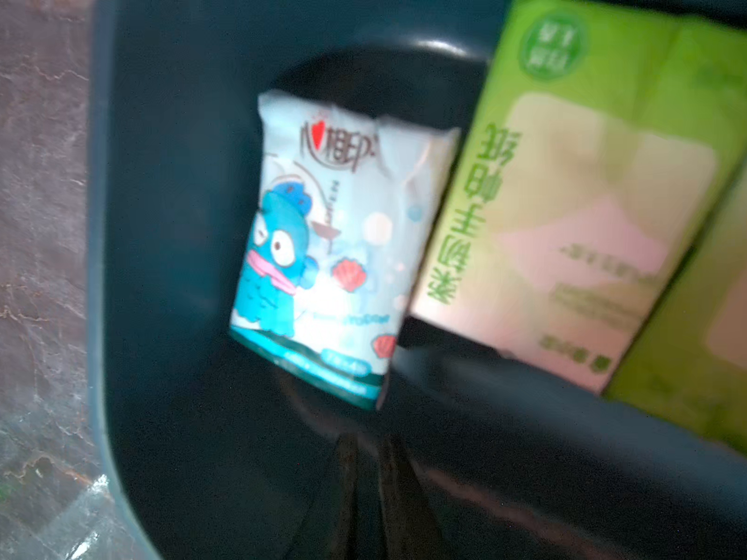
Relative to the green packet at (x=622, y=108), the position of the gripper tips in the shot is lower.
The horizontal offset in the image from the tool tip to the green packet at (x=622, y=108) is 5.1 cm to the right.
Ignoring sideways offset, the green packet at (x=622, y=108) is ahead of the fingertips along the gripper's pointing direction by 0.8 cm.
